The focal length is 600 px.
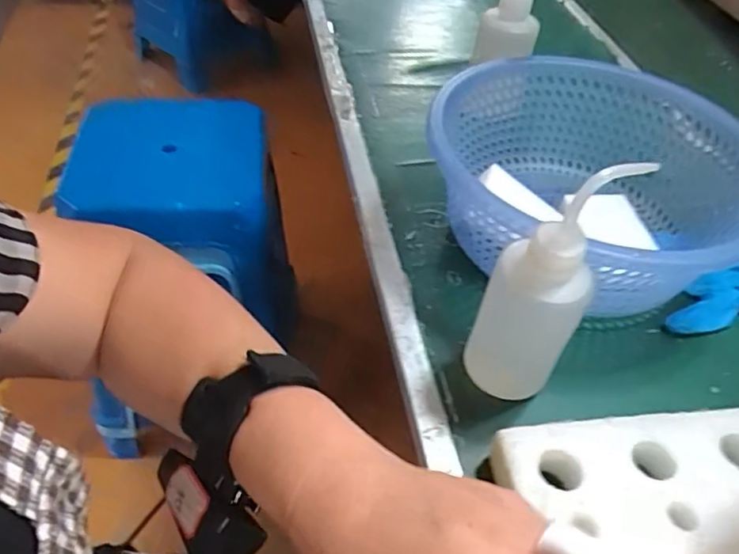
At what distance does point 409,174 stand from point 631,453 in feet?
1.107

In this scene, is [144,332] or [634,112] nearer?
[144,332]

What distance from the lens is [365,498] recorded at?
0.802ft

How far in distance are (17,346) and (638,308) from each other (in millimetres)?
431

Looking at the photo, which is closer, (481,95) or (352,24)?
(481,95)

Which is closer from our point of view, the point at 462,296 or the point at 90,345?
the point at 90,345

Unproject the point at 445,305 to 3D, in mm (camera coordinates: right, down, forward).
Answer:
(61, 23, 480)

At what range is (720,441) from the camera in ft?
1.263

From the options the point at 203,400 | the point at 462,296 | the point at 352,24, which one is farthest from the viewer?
the point at 352,24

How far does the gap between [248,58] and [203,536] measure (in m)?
1.807

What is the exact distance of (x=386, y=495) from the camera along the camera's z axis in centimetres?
24.4

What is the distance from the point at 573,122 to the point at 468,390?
1.051 feet

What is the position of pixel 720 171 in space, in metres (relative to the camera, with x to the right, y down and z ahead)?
(0.310, -0.093, 0.533)

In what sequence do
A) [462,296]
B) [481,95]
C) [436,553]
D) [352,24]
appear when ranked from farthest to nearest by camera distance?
[352,24] → [481,95] → [462,296] → [436,553]

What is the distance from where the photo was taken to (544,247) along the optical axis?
35.3 centimetres

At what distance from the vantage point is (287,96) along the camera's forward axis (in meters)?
1.859

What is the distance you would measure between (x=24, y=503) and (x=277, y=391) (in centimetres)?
11.2

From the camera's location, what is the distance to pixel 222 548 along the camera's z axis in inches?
11.64

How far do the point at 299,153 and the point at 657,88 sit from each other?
4.422 feet

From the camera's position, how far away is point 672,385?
1.478 ft

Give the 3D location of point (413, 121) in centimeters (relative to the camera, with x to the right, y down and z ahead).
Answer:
(4.9, -17.1, 66.2)

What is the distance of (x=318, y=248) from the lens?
1.746 metres

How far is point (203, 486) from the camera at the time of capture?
0.300m
